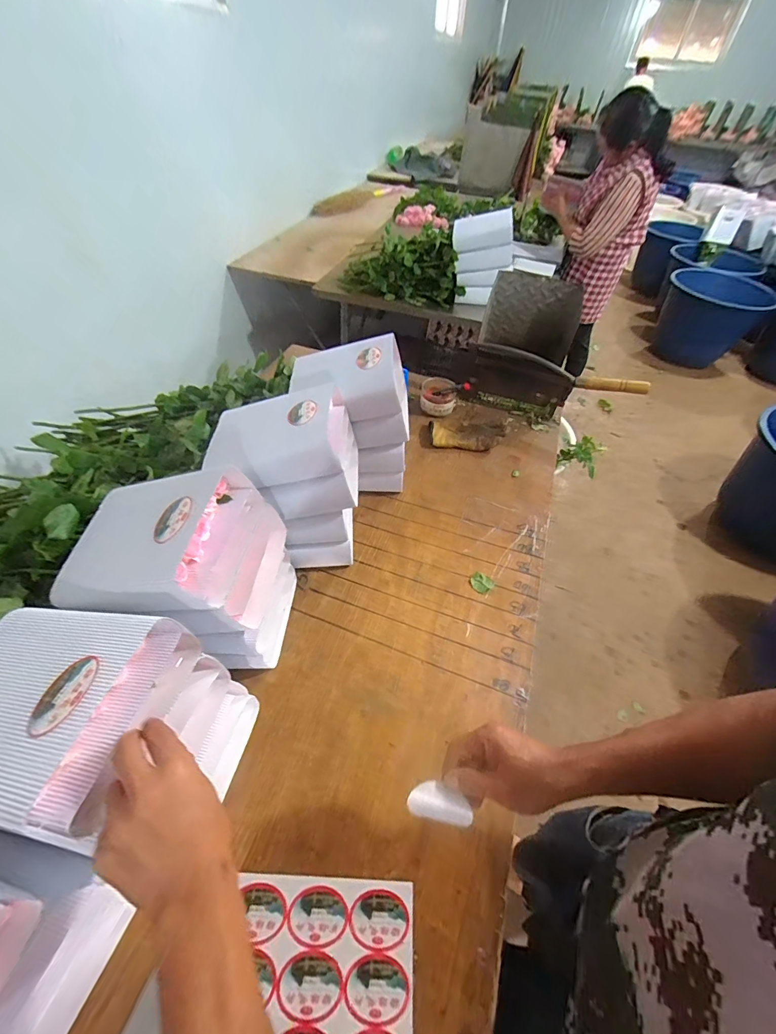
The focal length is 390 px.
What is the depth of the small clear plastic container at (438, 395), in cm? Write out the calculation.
Endpoints: (438, 377), (438, 418)
Actual span ≈ 11.9 cm
Span in the image = 418 - 377 = 41 px
Distance = focal length × actual span / span in the image = 390 × 11.9 / 41 = 113.2 cm
